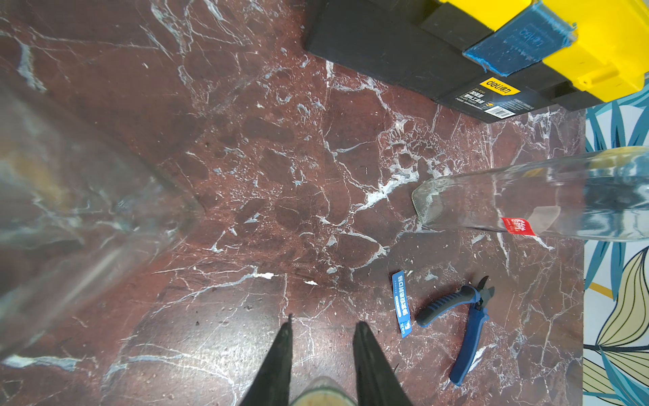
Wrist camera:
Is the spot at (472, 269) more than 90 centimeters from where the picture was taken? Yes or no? no
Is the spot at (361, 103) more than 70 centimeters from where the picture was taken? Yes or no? no
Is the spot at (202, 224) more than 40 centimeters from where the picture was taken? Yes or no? no
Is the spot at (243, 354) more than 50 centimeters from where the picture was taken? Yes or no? no
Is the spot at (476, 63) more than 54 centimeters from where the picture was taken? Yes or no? no
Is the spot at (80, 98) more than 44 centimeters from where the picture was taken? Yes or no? no
